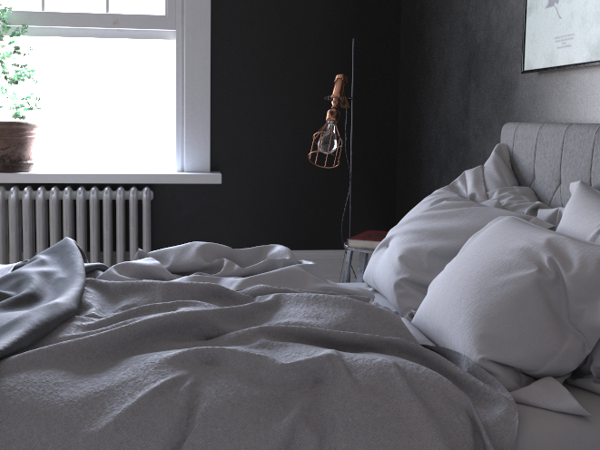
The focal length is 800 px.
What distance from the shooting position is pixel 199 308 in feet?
8.20

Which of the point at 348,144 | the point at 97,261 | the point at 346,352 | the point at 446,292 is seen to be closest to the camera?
the point at 346,352

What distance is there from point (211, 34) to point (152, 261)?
3028 mm

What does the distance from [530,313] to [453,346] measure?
240 millimetres

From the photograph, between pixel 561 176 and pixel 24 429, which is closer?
pixel 24 429

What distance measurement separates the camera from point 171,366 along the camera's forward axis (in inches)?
79.2

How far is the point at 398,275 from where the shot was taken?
9.74 ft

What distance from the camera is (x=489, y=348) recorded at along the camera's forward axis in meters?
2.15

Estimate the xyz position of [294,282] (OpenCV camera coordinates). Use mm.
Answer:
(-19, 201, 2827)

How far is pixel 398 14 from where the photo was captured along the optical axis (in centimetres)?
585

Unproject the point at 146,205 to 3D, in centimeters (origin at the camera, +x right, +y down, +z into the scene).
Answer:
(-103, -13, 540)

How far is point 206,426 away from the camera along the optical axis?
6.02 feet

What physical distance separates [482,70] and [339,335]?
2.47 meters

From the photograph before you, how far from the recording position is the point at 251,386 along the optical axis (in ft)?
6.41

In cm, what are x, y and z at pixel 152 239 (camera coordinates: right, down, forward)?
(-107, 11, 582)

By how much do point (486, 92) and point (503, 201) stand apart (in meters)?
1.25

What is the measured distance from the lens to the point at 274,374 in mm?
1989

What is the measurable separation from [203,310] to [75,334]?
1.20ft

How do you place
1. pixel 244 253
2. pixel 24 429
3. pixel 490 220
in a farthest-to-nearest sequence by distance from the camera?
pixel 244 253 → pixel 490 220 → pixel 24 429

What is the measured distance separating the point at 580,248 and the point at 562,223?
1.49 ft

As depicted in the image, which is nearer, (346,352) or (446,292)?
(346,352)

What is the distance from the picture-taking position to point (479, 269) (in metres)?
2.33
